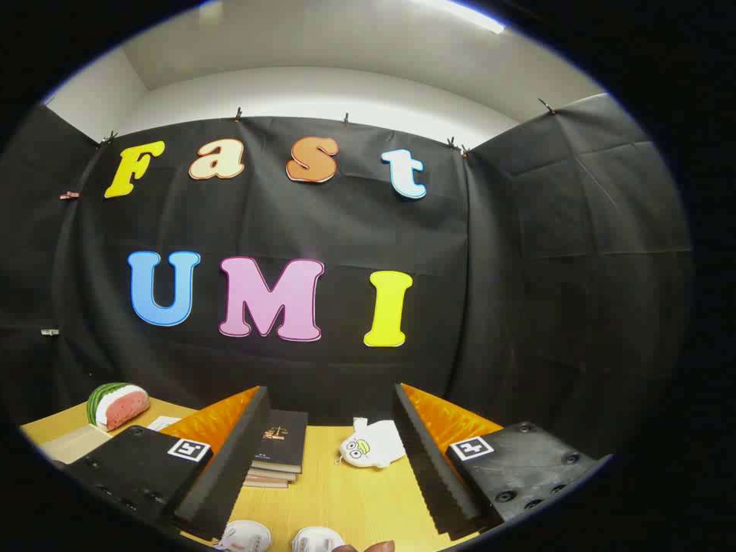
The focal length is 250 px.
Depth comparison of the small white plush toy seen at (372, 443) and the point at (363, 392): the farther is the point at (363, 392).
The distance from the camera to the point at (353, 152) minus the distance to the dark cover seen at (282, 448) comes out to 531 mm.
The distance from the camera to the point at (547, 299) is 714 mm.
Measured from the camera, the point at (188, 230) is 721 mm away.
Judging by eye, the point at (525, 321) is 771 mm from the camera.
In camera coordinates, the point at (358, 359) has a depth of 831 mm.
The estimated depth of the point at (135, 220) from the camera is 654 mm.
